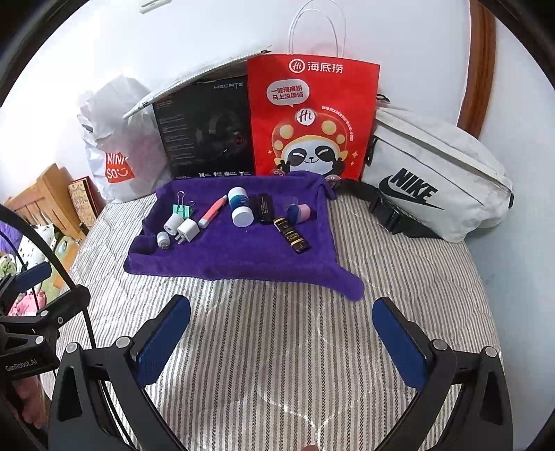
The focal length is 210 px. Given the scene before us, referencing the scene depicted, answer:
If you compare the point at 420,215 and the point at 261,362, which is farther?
the point at 420,215

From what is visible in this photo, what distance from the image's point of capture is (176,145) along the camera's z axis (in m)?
0.405

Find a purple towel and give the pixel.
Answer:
(243, 257)

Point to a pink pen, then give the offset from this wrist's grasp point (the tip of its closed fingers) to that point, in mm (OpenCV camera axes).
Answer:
(212, 212), offset (-131, -81, 255)

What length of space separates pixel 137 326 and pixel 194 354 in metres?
0.110

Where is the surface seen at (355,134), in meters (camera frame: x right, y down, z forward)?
(0.141, -0.195, 0.358)

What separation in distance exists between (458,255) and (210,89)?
0.585 metres

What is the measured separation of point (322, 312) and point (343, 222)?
0.591 ft

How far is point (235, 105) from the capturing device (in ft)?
1.126

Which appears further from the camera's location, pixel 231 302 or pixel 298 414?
pixel 231 302

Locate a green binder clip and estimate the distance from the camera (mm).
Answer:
(183,209), 384 mm

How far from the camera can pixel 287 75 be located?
285 millimetres

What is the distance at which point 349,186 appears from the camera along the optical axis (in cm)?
41.9

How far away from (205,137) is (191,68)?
0.643ft

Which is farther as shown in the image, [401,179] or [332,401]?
[401,179]

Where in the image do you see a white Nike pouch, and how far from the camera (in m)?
(434, 180), 0.304 m

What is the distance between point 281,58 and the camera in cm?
26.1

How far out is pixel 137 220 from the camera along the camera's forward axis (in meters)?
0.404

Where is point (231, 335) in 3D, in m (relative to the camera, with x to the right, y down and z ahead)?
(-0.067, 0.131, 0.254)

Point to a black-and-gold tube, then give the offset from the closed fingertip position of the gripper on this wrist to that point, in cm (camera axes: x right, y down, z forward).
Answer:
(292, 235), offset (1.6, -3.7, 21.6)

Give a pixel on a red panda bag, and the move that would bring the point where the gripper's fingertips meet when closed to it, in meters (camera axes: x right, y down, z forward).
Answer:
(312,118), offset (0.055, -0.251, 0.216)

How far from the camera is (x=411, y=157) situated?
324mm

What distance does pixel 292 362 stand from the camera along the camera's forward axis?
0.757ft
